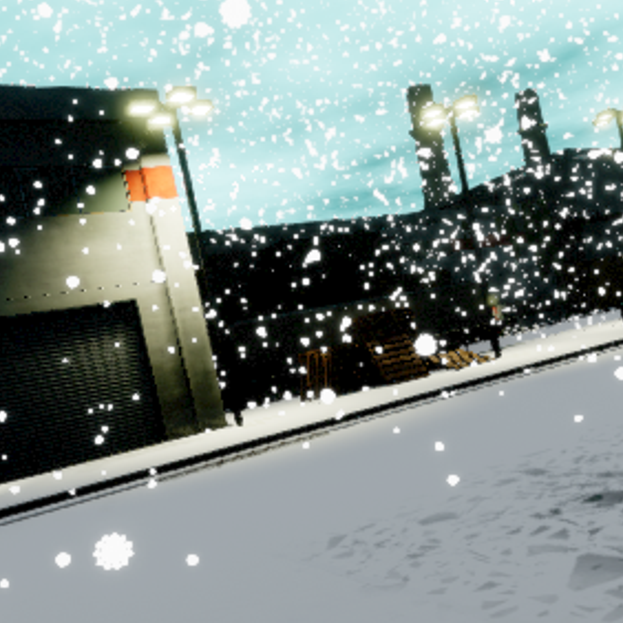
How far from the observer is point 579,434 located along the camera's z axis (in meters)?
10.2

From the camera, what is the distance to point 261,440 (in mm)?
16818

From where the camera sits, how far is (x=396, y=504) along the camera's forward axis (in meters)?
8.36

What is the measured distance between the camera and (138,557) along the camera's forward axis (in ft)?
28.2

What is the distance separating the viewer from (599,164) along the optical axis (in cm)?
7039

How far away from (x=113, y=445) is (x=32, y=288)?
5.14 meters

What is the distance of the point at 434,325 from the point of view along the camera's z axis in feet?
120

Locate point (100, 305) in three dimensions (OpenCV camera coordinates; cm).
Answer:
(-625, -4, 2203)

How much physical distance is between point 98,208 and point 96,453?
7448 millimetres

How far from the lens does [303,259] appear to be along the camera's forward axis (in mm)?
38604

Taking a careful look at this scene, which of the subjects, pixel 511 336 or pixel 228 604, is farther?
pixel 511 336

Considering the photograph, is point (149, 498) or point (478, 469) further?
point (149, 498)

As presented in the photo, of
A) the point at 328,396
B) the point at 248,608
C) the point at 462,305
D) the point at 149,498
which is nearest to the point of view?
the point at 328,396

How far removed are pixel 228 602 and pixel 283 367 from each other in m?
25.8

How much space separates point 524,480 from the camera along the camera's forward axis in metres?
8.19

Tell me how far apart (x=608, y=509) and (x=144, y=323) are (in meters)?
18.0

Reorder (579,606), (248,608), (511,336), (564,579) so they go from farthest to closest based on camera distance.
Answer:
1. (511,336)
2. (248,608)
3. (564,579)
4. (579,606)

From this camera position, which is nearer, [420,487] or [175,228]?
[420,487]

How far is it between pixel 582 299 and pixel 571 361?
4982cm

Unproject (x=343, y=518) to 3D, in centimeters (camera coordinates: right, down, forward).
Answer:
(41, 251, 830)

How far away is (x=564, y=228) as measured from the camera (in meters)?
67.5

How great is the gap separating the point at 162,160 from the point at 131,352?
6196mm

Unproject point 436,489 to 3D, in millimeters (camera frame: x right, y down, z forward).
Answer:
(1611, 2289, 8719)
